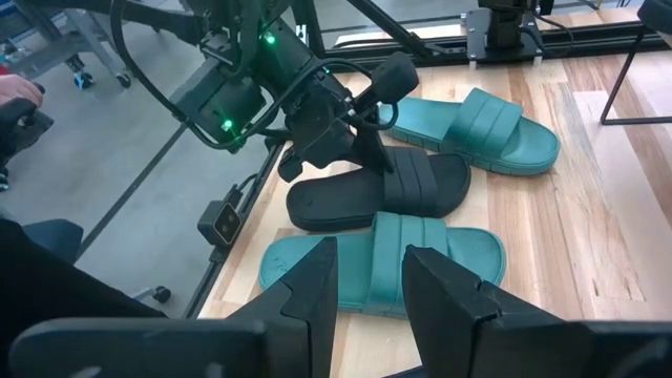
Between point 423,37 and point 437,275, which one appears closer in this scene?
point 437,275

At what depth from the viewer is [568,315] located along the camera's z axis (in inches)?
12.51

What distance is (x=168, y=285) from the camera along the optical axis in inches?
60.02

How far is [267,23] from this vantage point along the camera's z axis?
30.5cm

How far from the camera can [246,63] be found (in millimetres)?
306

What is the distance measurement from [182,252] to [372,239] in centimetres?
152.0

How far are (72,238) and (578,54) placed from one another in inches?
57.58

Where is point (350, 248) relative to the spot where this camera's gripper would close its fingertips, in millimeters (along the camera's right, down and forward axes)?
(4, 46, 277)

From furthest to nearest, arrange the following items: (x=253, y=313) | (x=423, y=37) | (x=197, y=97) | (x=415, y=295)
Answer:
(x=423, y=37) → (x=197, y=97) → (x=415, y=295) → (x=253, y=313)

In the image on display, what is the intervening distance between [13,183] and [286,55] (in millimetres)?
3066

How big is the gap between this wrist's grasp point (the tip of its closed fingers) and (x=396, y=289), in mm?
222

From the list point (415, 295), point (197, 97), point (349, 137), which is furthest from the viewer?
point (349, 137)

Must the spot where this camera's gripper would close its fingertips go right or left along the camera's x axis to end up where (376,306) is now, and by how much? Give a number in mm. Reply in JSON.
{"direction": "right", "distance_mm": 26}

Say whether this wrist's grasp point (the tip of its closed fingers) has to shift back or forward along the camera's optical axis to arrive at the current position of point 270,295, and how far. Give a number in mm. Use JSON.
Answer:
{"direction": "back", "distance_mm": 42}

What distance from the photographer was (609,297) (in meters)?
0.321

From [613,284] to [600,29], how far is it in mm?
507

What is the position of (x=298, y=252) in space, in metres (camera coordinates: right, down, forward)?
(-0.045, 0.072, 0.401)

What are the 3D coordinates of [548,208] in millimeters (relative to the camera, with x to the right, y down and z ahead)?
(249, 20, 399)

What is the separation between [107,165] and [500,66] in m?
2.521

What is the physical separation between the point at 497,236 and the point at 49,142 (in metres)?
3.453

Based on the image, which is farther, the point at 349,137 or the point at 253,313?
the point at 349,137

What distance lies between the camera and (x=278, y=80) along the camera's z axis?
33.7 cm

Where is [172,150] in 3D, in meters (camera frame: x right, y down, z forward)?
(-1.102, -0.271, 2.272)

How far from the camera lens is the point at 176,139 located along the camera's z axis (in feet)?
7.726

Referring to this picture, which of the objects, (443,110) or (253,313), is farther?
(443,110)

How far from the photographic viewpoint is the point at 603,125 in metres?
0.470

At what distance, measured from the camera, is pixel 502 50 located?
2.002 ft
